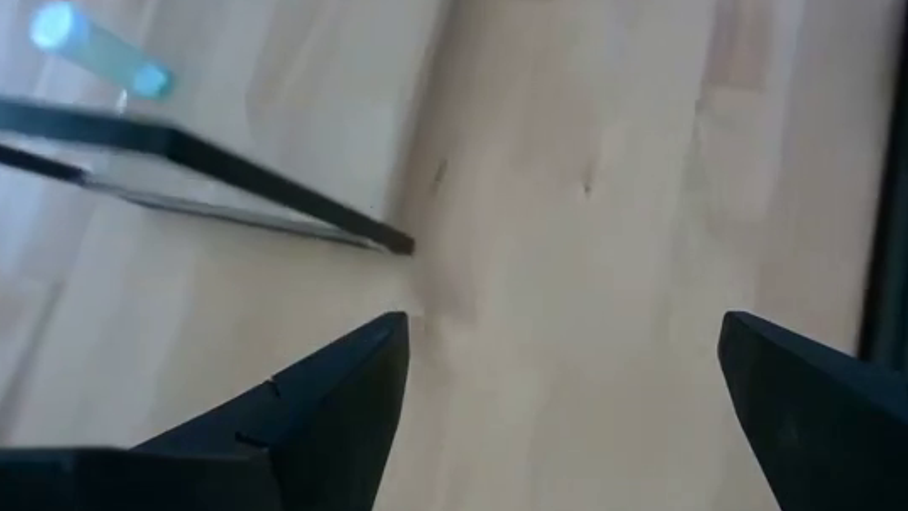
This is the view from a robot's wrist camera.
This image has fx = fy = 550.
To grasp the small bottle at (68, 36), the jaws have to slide left.
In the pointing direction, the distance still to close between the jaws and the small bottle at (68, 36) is 7.3 in.
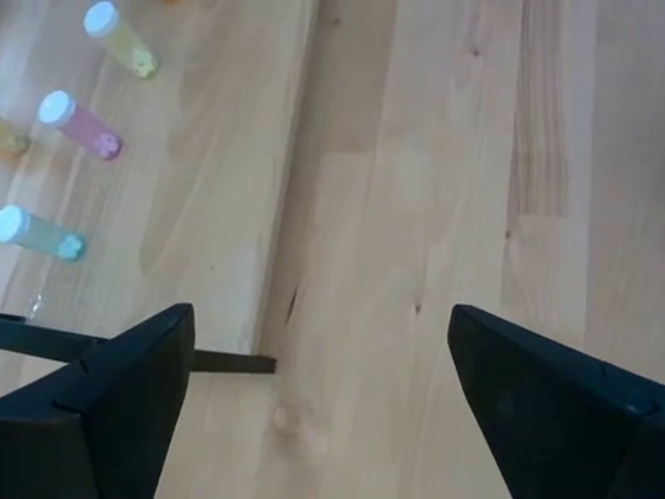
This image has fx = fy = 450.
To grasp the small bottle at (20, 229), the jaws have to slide left.
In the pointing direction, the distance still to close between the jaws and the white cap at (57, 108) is 9.2 in.
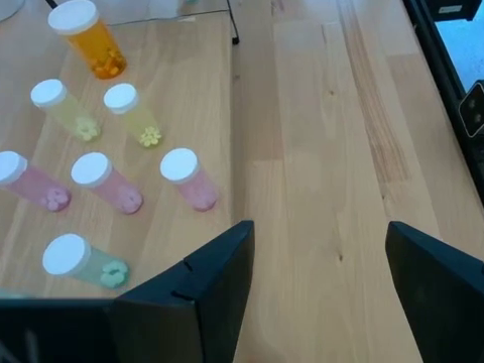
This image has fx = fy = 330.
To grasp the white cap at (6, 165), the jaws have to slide left.
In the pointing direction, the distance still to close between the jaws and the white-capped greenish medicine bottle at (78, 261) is 3.1 in.
